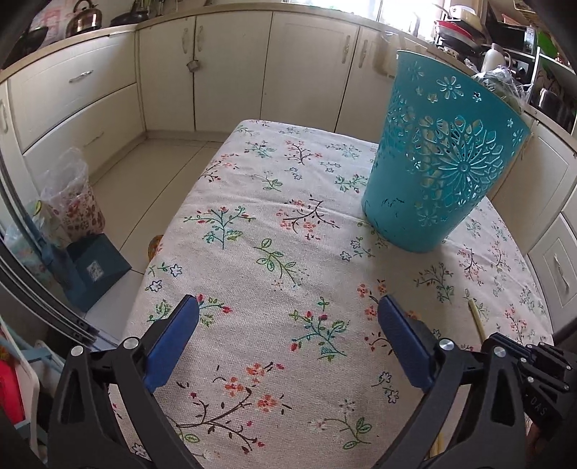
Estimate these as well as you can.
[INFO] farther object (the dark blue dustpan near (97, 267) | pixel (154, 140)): Pixel (154, 140).
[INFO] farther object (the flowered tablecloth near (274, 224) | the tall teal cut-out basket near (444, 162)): The flowered tablecloth.
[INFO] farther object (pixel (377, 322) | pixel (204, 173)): Pixel (204, 173).
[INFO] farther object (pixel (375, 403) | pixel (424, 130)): Pixel (424, 130).
